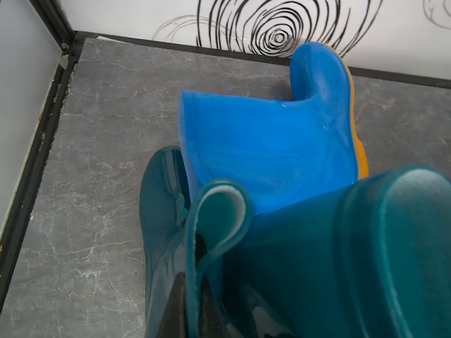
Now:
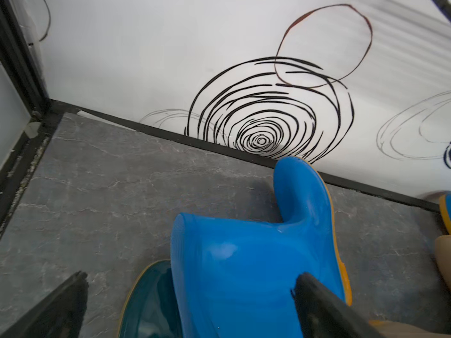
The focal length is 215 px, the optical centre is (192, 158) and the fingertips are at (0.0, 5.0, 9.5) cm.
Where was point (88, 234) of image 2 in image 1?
[117, 133]
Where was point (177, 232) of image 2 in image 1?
[179, 110]
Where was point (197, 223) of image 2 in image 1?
[195, 98]
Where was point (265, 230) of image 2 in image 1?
[268, 105]
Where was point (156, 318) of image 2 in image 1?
[167, 180]
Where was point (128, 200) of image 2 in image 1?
[147, 106]
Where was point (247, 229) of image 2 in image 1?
[248, 103]
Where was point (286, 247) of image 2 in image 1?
[291, 119]
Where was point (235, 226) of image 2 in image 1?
[235, 100]
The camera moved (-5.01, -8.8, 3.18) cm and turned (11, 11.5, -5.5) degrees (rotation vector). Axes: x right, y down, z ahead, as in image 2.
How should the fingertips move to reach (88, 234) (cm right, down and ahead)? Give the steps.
Same point in image 1: (117, 133)
Lens distortion: small, but non-square pixels can throw off triangulation
Estimated depth ≈ 30.5 cm
Right of the camera ≈ -14.7 cm
Down from the camera ≈ 10.1 cm
Offset = (right, down, depth) − fingertips = (-14.7, 10.1, 30.5) − (0.0, 5.0, 9.5) = (-14.7, 5.1, 21.0) cm
Between the fingers? no
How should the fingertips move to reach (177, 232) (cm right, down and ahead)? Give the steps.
Same point in image 1: (179, 110)
Lens distortion: small, but non-square pixels can throw off triangulation
Estimated depth ≈ 24.5 cm
Right of the camera ≈ -1.7 cm
Down from the camera ≈ 7.9 cm
Offset = (right, down, depth) − fingertips = (-1.7, 7.9, 24.5) − (0.0, 5.0, 9.5) = (-1.7, 2.9, 15.0) cm
Between the fingers? no
